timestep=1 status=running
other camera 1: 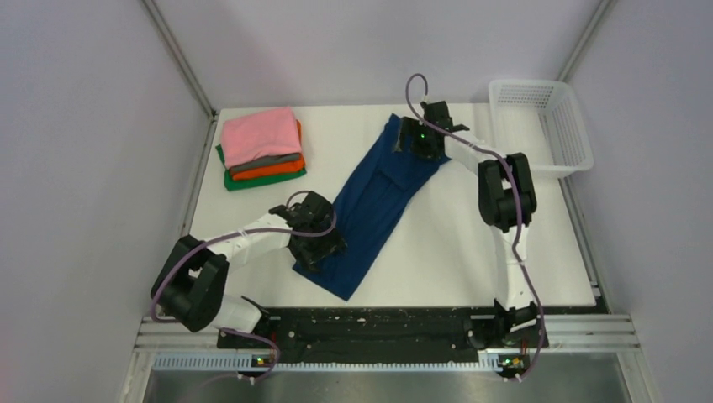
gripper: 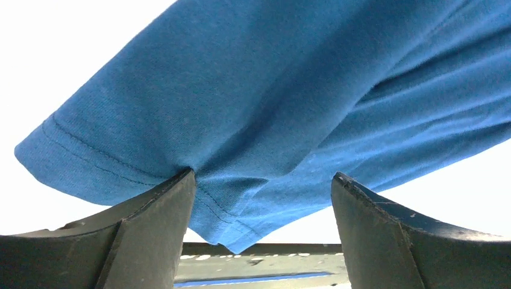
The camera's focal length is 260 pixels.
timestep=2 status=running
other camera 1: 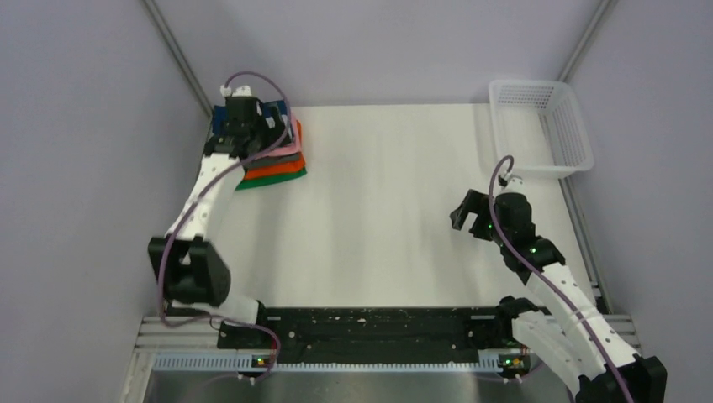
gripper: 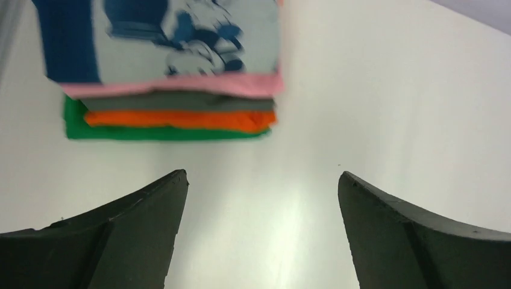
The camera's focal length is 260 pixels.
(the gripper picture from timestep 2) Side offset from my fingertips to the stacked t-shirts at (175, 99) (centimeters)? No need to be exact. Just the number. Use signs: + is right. -9
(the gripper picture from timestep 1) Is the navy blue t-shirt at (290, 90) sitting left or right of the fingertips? right
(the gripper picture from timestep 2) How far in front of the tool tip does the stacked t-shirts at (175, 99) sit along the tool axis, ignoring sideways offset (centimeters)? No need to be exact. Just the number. 13
